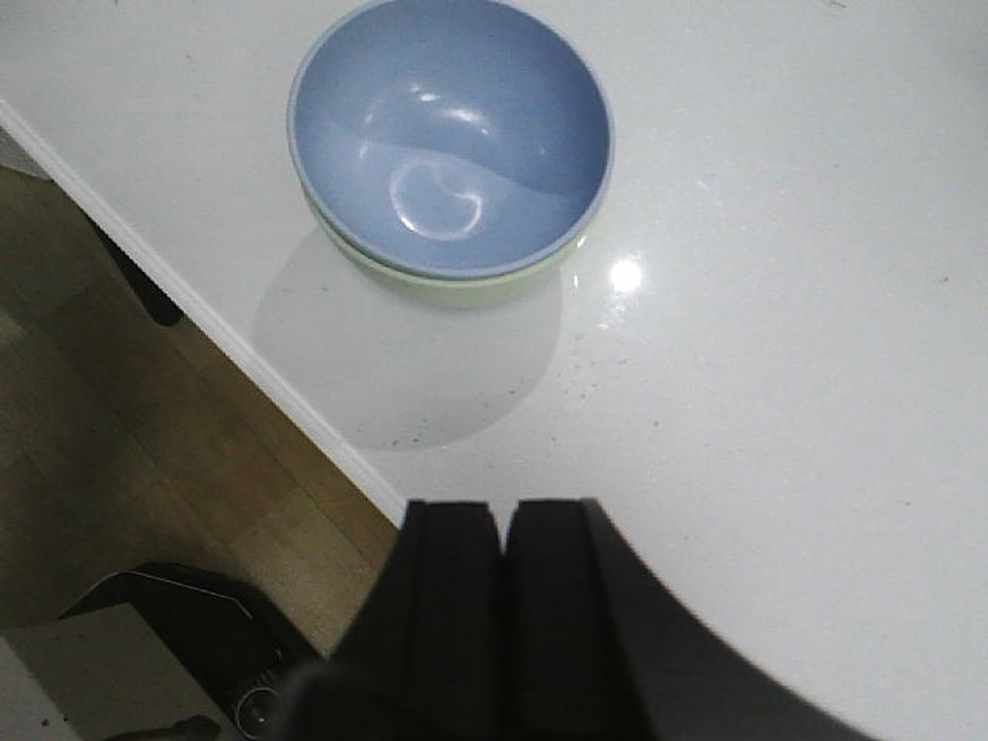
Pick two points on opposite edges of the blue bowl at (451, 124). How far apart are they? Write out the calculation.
Actual size ~ 13.6 cm
Opposite edges: (290, 140), (610, 140)
Size in the image = 610 - 290 = 320 px
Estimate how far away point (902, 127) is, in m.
0.432
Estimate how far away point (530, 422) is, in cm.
34.5
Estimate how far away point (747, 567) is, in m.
0.322
